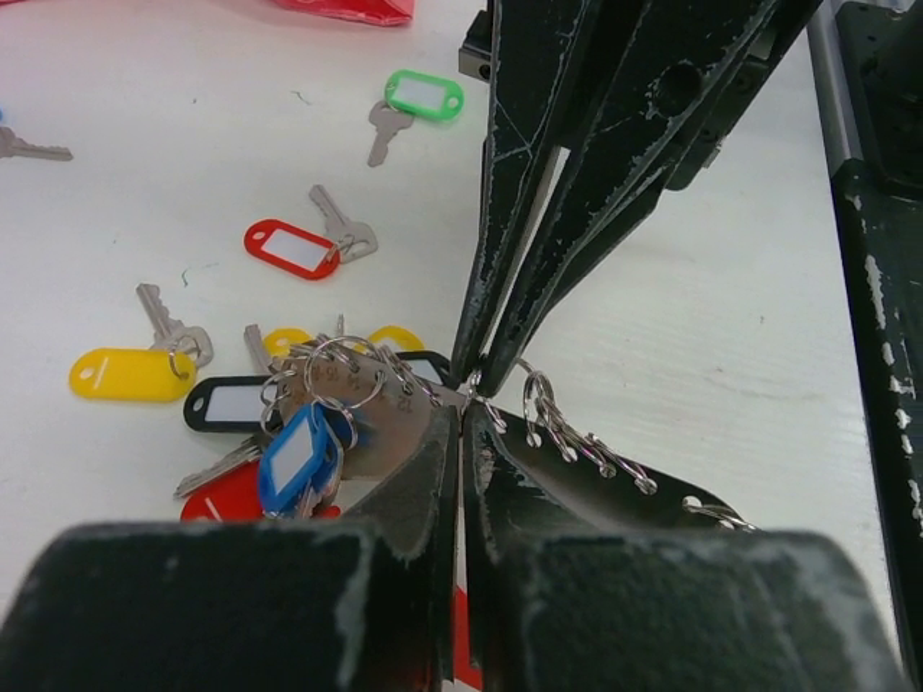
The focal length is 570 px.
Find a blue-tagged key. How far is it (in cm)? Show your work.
Pixel: (296, 453)
Edge pixels: (262, 505), (324, 412)
Span in the image = sqrt((324 - 262)^2 + (505 - 412)^2) = 112 px
Real span: about 3.2 cm
Distance = focal length * real span / span in the image = 570 * 3.2 / 112 = 16.3 cm
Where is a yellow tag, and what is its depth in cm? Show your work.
Pixel: (107, 374)
Edge pixels: (71, 372), (195, 377)
Span in the image = sqrt((195 - 71)^2 + (377 - 372)^2) = 124 px
Real span: about 4.9 cm
Distance = focal length * real span / span in the image = 570 * 4.9 / 124 = 22.5 cm
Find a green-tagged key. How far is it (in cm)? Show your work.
Pixel: (430, 97)
Edge pixels: (385, 86), (462, 105)
Span in the image = sqrt((462 - 385)^2 + (105 - 86)^2) = 79 px
Real span: about 4.7 cm
Distance = focal length * real span / span in the image = 570 * 4.7 / 79 = 33.9 cm
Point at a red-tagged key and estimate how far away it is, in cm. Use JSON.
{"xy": [290, 248], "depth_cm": 26.0}
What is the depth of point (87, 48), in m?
0.328
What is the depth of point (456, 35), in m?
0.364
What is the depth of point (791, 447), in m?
0.231
